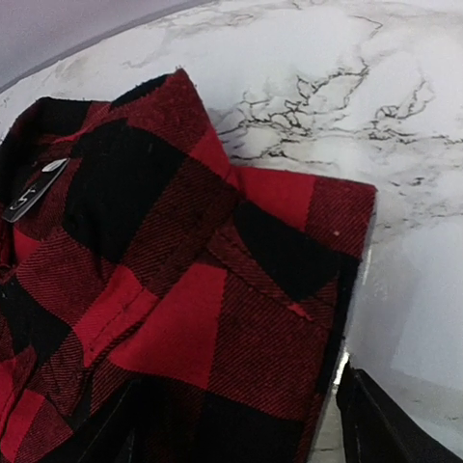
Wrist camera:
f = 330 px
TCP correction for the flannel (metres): left by 0.015 and up by 0.037
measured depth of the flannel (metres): 0.089
